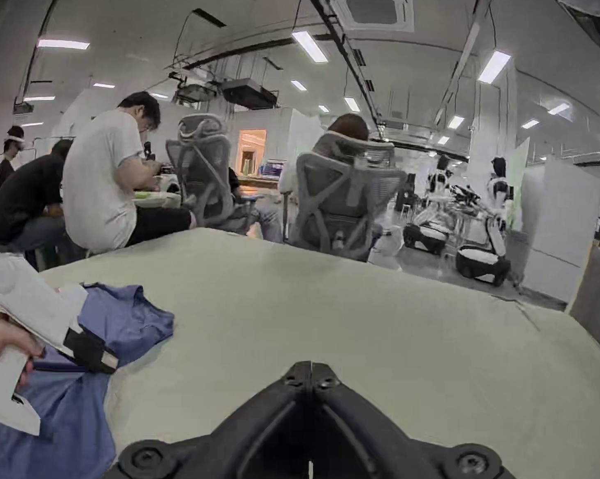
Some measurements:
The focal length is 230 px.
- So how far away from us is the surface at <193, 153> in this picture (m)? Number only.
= 1.29
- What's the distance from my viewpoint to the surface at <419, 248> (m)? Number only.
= 3.28
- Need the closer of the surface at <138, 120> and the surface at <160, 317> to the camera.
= surface at <160, 317>
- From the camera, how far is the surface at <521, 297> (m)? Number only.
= 1.85
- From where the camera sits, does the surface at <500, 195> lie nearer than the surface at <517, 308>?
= no
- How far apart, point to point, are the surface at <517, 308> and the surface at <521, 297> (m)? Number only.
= 2.17
